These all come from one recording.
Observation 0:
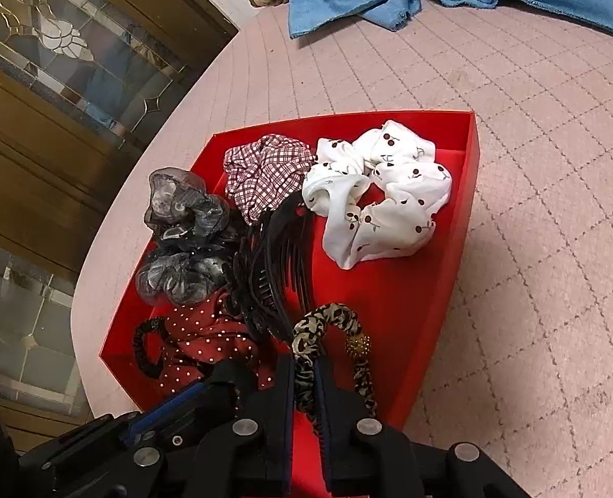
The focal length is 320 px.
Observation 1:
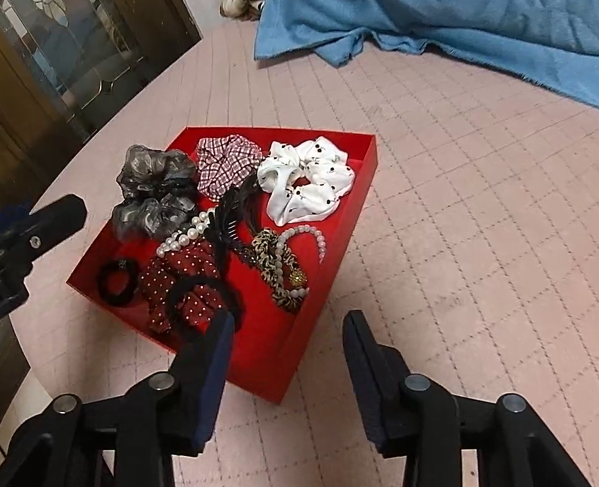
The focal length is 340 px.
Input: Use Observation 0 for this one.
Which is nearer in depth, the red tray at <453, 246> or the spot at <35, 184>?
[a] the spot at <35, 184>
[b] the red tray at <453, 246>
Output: b
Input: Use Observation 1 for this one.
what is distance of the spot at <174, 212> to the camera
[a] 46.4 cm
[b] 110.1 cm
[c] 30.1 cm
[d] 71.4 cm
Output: c
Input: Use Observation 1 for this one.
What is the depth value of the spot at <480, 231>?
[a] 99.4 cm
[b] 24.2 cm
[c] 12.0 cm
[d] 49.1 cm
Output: b
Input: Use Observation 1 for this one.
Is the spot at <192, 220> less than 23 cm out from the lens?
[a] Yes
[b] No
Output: b
